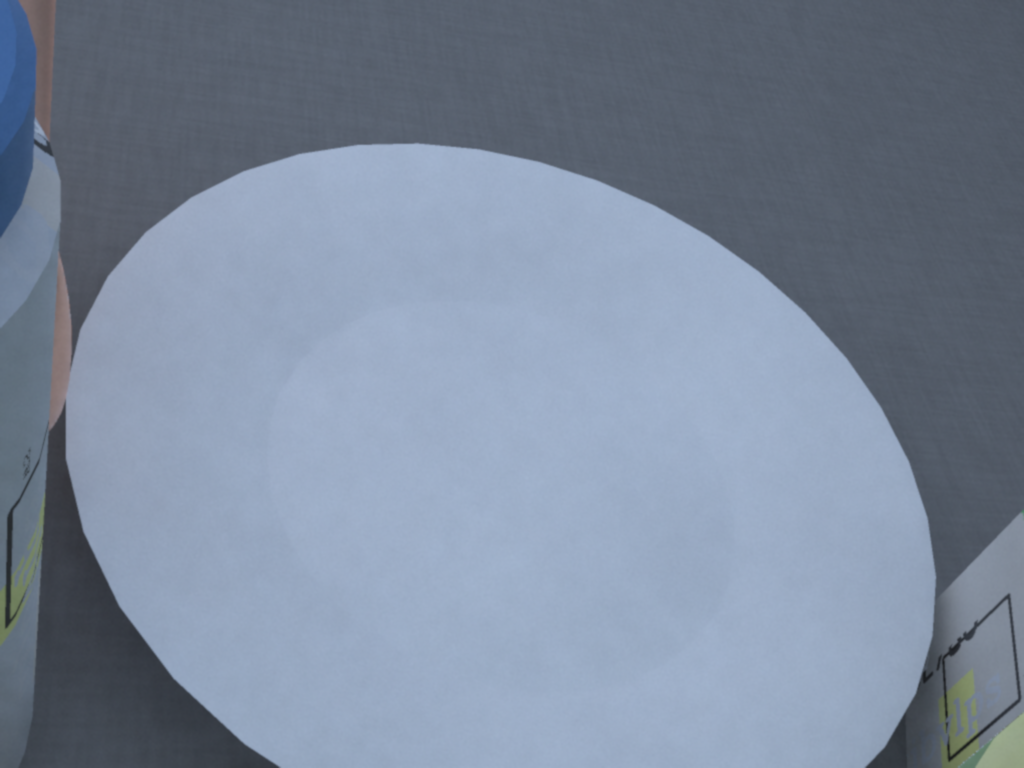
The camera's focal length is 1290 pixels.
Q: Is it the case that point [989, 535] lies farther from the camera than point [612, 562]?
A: Yep
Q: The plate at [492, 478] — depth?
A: Roughly 11.8 inches.
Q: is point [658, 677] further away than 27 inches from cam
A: Nope
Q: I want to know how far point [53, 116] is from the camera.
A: Estimated at 13.5 inches.
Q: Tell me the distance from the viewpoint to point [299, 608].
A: The camera is 10.1 inches from point [299, 608].
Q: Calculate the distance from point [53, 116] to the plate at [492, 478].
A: Roughly 6.2 inches in a straight line.
